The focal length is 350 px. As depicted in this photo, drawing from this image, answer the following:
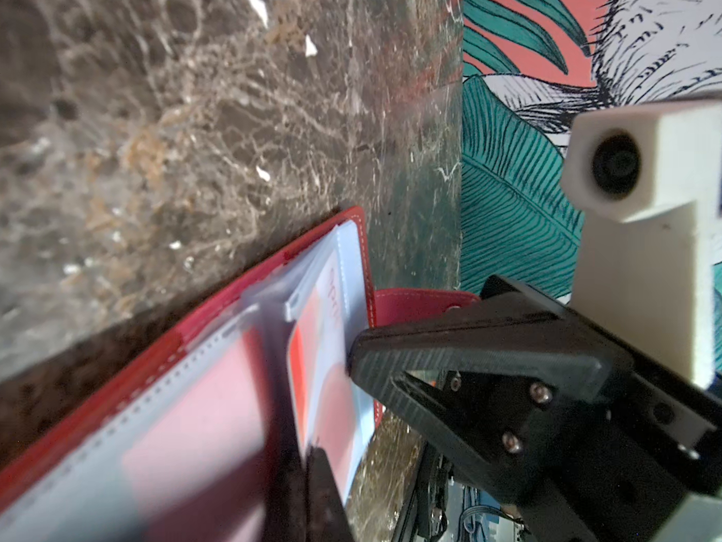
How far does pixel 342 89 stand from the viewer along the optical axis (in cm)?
14.0

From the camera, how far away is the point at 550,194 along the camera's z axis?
591mm

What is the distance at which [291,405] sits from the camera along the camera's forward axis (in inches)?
3.56

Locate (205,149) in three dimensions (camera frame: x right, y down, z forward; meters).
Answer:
(-0.035, -0.025, 0.072)

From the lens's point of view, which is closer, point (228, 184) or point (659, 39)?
point (228, 184)

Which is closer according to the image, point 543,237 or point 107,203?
point 107,203

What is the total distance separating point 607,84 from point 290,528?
65.7 centimetres

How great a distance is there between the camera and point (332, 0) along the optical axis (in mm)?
129

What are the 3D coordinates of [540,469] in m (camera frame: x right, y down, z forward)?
(0.063, 0.067, 0.139)

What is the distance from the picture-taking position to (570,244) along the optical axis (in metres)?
0.598

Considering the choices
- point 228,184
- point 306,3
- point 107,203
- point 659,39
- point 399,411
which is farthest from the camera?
point 659,39

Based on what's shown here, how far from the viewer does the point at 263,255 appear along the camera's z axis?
0.307ft

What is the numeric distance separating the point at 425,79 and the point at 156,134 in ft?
0.890

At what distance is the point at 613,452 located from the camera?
0.131 metres

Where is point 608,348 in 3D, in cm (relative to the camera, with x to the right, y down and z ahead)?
(8.0, 2.4, 13.0)

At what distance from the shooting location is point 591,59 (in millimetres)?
543

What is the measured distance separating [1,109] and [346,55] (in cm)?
12.7

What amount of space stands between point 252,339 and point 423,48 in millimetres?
273

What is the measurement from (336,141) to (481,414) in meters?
0.117

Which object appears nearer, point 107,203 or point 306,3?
point 107,203

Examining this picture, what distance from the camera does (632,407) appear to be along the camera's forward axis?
0.432 feet

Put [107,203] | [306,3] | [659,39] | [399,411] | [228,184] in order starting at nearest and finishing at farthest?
[107,203]
[228,184]
[306,3]
[399,411]
[659,39]

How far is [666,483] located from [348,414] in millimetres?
94
